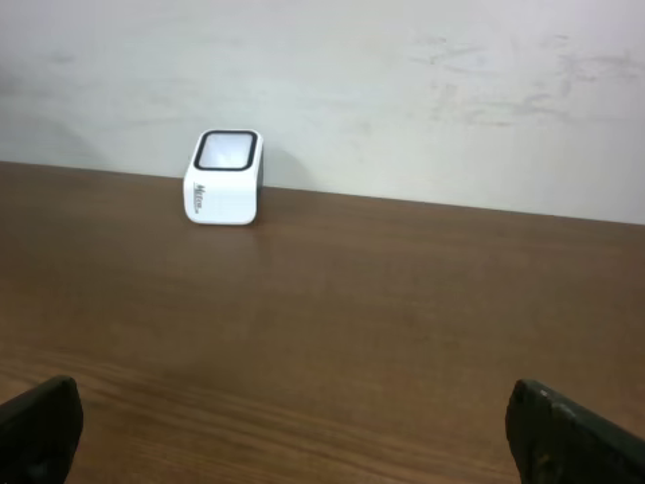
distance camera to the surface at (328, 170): 63 cm
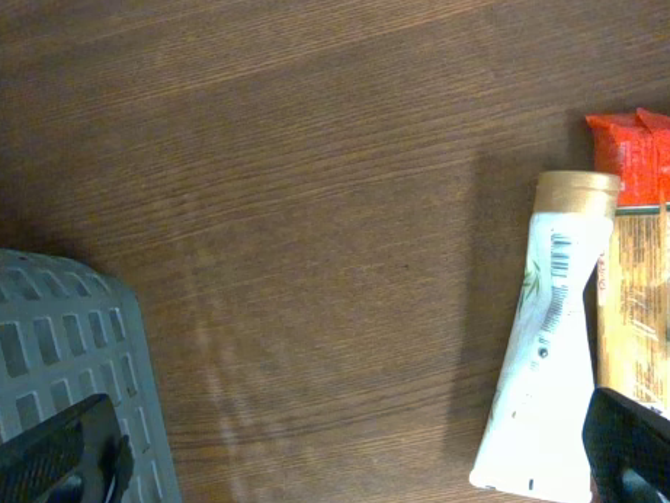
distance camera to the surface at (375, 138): 34 cm
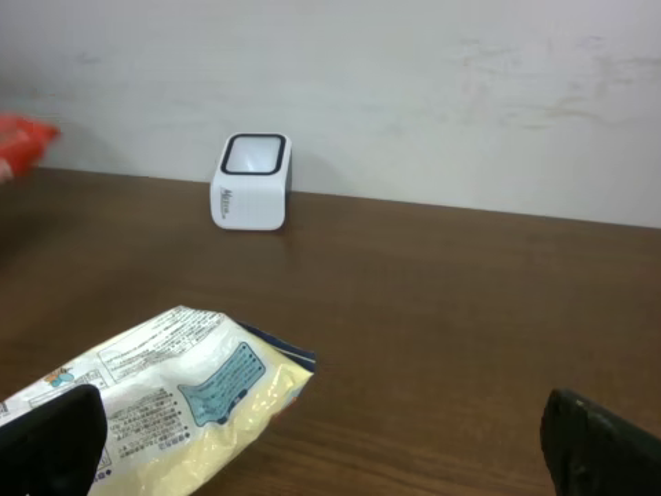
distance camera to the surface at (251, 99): 62 cm
